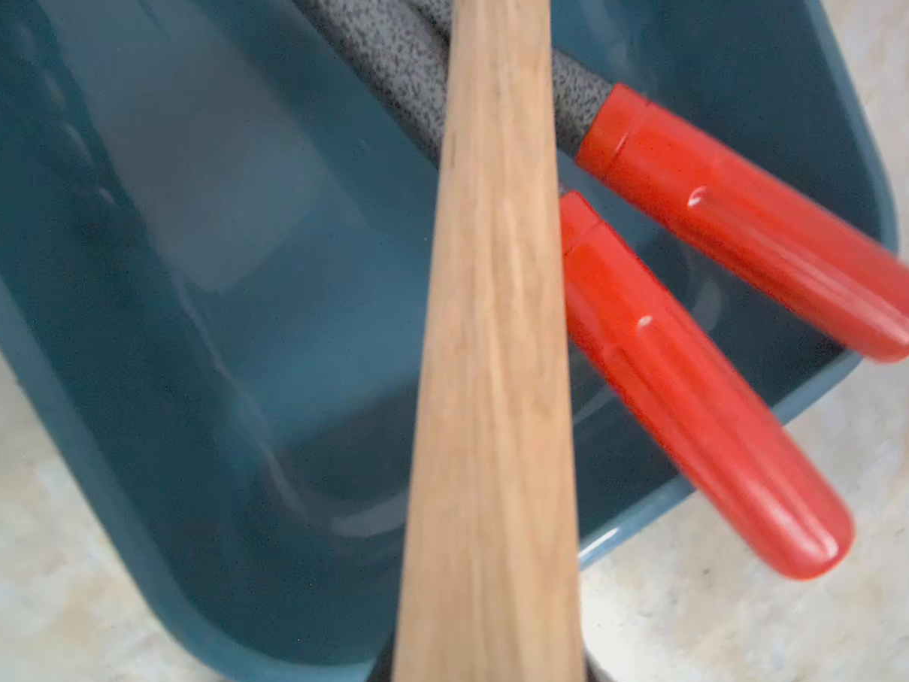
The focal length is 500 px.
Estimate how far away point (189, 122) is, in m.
0.18
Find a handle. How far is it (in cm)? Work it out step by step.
Position in the image: (691, 398)
Edge pixels: (645, 426), (725, 358)
Apparent size = sqrt((725 - 645)^2 + (426 - 358)^2) = 105 px
Physical size: about 2.7 cm
Depth = focal length * physical size / apparent size = 500 * 2.7 / 105 = 12.9 cm
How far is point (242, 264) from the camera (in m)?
0.18
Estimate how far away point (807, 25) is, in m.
0.16
